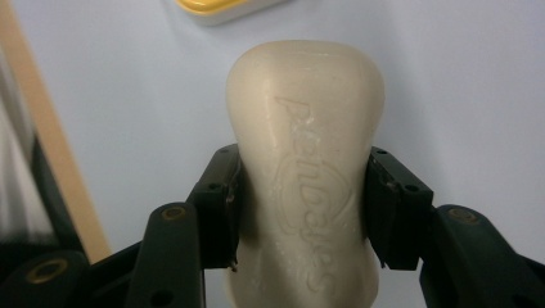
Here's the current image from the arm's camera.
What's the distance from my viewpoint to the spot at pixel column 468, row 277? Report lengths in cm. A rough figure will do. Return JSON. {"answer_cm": 5}
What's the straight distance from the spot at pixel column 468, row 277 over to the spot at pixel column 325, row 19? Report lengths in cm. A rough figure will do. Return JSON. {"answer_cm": 21}
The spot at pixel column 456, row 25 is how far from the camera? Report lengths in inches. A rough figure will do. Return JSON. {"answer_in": 9}
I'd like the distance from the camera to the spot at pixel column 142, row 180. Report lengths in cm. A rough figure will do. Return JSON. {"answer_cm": 22}
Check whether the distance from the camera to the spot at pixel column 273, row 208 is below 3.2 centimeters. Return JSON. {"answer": false}
